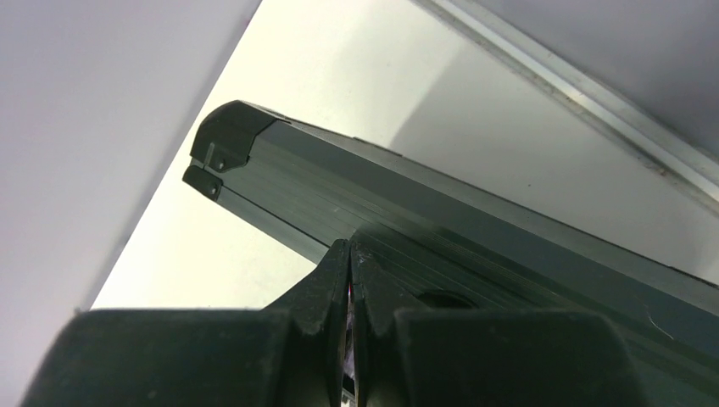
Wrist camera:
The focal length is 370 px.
1. How much further from the lens than pixel (x=417, y=264) is pixel (x=510, y=175)? Give it in metres.
About 0.241 m
2. How much further from the lens than pixel (x=278, y=161) is pixel (x=542, y=70)? Give it in metres.
About 0.224 m
3. How much further from the lens than pixel (x=528, y=69) is pixel (x=130, y=69)? Give it in metres.
About 0.061 m
4. distance pixel (x=417, y=264) and pixel (x=510, y=175)
Give it in metres.
About 0.281 m
5. What is the depth value of pixel (x=270, y=165)? Give it in metres.
About 0.148 m
6. What distance is there between pixel (x=270, y=165) and pixel (x=130, y=69)? Give it in metres.
About 0.397 m
